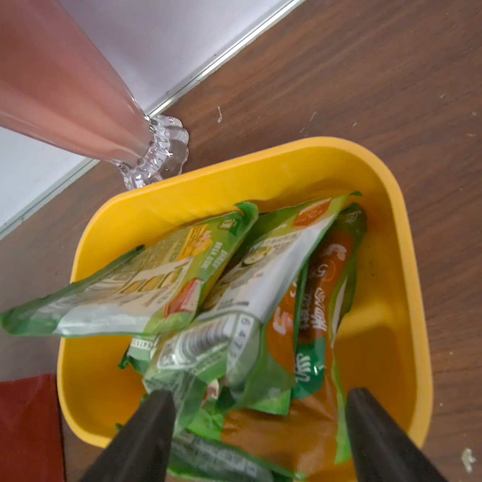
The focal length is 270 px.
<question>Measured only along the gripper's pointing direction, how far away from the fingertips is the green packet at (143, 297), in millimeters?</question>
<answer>59</answer>
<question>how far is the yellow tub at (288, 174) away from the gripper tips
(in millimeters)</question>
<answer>123</answer>
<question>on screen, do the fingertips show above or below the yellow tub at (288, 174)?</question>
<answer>below</answer>
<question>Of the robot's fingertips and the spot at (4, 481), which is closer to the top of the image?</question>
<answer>the robot's fingertips</answer>
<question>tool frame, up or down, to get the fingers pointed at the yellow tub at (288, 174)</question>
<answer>up</answer>
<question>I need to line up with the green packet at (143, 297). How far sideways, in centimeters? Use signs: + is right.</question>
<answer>-6.0</answer>
